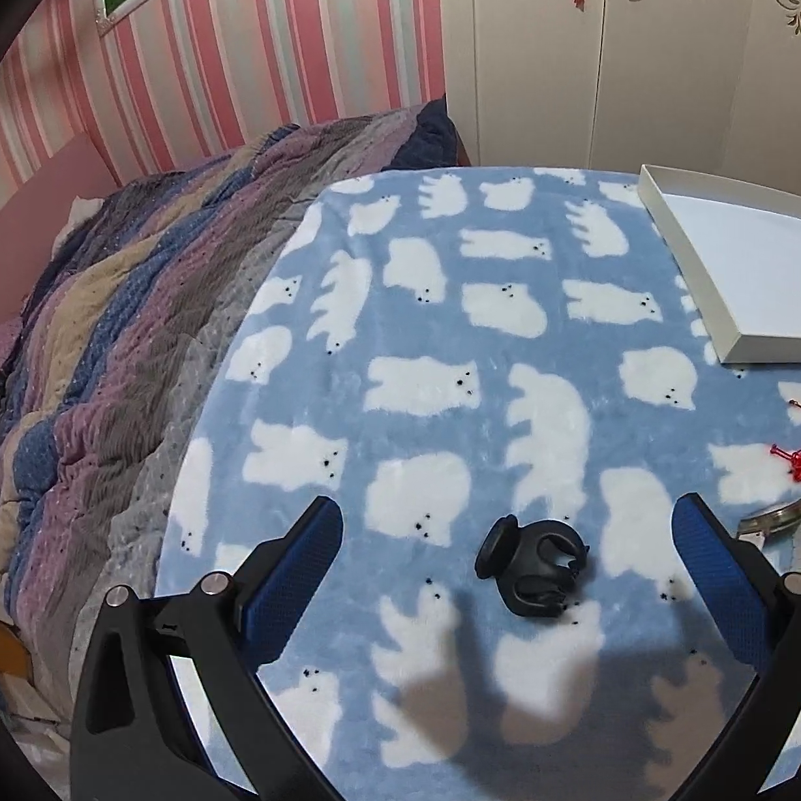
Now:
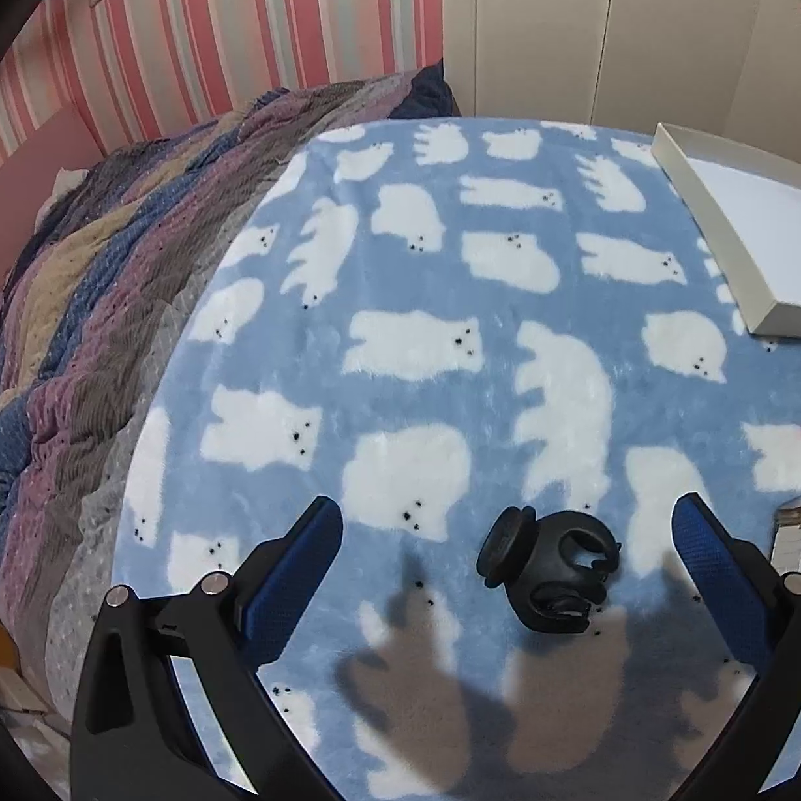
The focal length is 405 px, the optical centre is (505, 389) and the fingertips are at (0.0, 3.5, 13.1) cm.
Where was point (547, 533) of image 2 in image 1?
[528, 537]
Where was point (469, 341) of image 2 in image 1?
[469, 382]
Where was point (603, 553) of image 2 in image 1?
[574, 555]
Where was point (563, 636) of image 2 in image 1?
[544, 622]
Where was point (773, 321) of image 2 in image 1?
[741, 351]
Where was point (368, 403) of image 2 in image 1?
[386, 435]
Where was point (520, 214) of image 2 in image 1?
[513, 264]
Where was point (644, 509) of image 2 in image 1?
[615, 520]
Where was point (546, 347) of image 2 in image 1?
[534, 386]
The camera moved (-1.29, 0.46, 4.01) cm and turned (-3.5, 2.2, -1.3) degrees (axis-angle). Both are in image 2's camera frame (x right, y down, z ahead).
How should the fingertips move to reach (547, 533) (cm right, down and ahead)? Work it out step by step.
Match in image 1: (528, 537)
Lens distortion: small
With the camera's turn undone = (528, 537) rotated by (3.5, -2.2, 1.3) degrees = (509, 510)
Parallax in x = 509 − 547 = -38 px
Pixels from centre = 509 − 505 = 4 px
Depth = (focal length × move right − pixels from centre × move ahead) ÷ parallax = (405 × (-1.29) − 4 × 4.01) ÷ (-38) = (-522.45 − 16.04) ÷ (-38) = -538.49 ÷ (-38) = 14.2 cm
Right of the camera ≈ 1.6 cm
Down from the camera ≈ 5.3 cm
From the fingertips = (right, down, depth) − fingertips = (1.6, 5.3, 14.2) − (0.0, 3.5, 13.1) = (1.6, 1.8, 1.1) cm
If I closed now, would that point be between the fingertips? no
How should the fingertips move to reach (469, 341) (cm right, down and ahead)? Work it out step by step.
Match in image 1: (469, 382)
Lens distortion: small
With the camera's turn undone = (469, 382) rotated by (3.5, -2.2, 1.3) degrees = (454, 356)
Parallax in x = 454 − 469 = -15 px
Pixels from centre = 454 − 505 = -51 px
Depth = (focal length × move right − pixels from centre × move ahead) ÷ parallax = (405 × (-1.29) − (-51) × 4.01) ÷ (-15) = (-522.45 − (-204.51)) ÷ (-15) = -317.94 ÷ (-15) = 21.2 cm
Right of the camera = (x − centre x) × depth ÷ focal length = (469 − 505) × 21.2 ÷ 405 = -1.9 cm
Down from the camera = (y − centre y) × depth ÷ focal length = (341 − 389) × 21.2 ÷ 405 = -2.5 cm
From the fingertips = (right, down, depth) − fingertips = (-1.9, -2.5, 21.2) − (0.0, 3.5, 13.1) = (-1.9, -6.0, 8.1) cm
If I closed now, would that point be between the fingertips? no
